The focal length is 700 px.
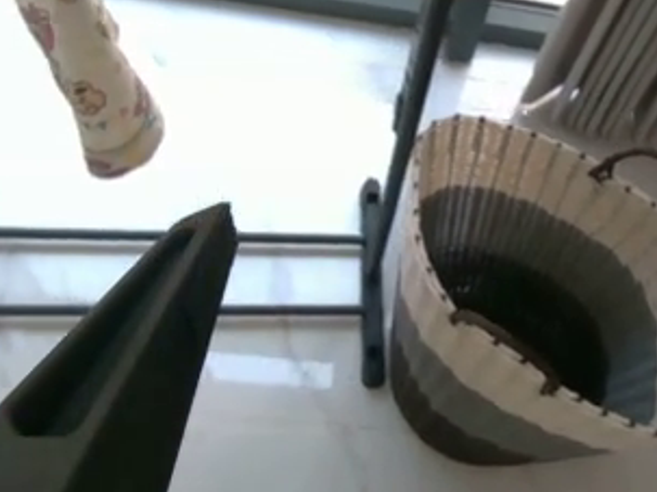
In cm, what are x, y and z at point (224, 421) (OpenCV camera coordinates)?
(-15.6, 27.4, 113.1)

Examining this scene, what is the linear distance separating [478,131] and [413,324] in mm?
274

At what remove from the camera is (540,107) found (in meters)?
1.419

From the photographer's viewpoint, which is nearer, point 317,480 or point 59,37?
point 59,37

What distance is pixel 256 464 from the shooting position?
110.7cm

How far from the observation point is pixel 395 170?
94.3 cm

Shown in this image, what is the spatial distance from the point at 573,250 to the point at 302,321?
1.521 feet

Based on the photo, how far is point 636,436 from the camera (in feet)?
2.538

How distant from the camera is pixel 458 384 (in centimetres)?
90.5

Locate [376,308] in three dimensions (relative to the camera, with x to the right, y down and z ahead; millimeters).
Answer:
(85, 107, 1193)

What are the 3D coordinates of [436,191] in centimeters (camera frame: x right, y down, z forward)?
(15.9, -7.9, 100.5)

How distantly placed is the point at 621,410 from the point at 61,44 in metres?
0.832

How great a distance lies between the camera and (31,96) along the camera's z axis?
1304mm

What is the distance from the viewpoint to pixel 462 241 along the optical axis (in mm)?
1098

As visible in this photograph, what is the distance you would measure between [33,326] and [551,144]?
2.750 ft

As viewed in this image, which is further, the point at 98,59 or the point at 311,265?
the point at 311,265

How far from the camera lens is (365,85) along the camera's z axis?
138.2 centimetres

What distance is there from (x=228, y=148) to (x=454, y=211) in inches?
18.15

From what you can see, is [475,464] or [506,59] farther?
[506,59]

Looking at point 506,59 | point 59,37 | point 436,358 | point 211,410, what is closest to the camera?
point 59,37

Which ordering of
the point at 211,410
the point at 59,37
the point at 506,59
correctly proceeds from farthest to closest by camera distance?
the point at 506,59, the point at 211,410, the point at 59,37

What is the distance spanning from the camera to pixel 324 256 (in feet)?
4.069

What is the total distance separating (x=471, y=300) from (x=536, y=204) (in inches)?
8.58
